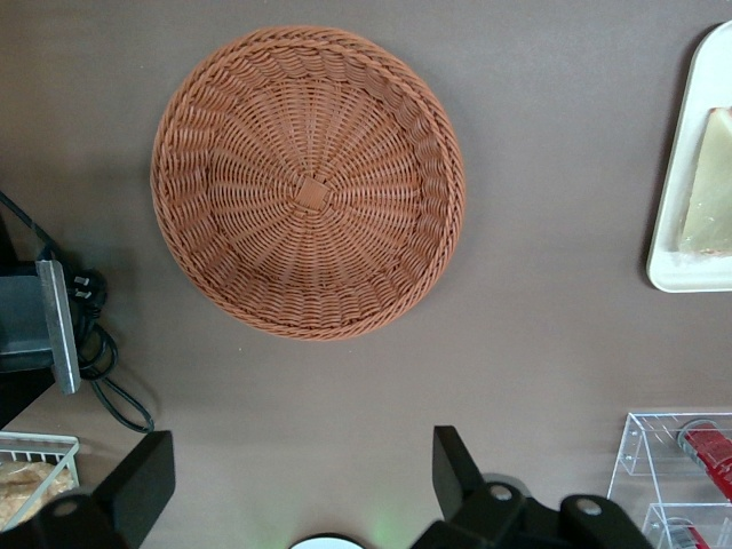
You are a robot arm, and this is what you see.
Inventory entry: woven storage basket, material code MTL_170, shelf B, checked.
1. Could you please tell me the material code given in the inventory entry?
MTL_170
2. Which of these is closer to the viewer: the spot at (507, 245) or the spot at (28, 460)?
the spot at (507, 245)
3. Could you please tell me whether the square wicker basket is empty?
It's empty, but round, not square.
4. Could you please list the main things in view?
Wicker basket, white tray, pale item, clear rack, red cylindrical items, black cables, metal device, white basket, gripper
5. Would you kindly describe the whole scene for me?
A grey surface is seen from above, with an empty round wicker basket near the top. A white tray holding a pale item and a clear rack with red cylindrical items sit at the right edge. On the left are a metal device, black cables and a white basket with a packaged item, while dark gripper parts show along the bottom.
